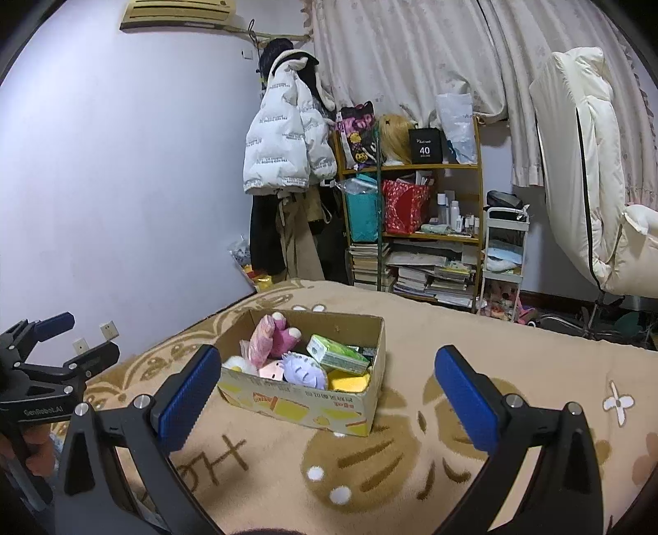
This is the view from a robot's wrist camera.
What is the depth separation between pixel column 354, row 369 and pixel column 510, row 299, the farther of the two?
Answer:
687 millimetres.
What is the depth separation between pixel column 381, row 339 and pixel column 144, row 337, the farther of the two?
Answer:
745 millimetres.
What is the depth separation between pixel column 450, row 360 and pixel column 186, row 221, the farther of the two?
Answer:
1121 millimetres.
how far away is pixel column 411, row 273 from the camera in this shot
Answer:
1240 millimetres.
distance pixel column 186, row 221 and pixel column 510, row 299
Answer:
1741 millimetres.
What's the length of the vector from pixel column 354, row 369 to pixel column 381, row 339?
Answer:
57 millimetres.
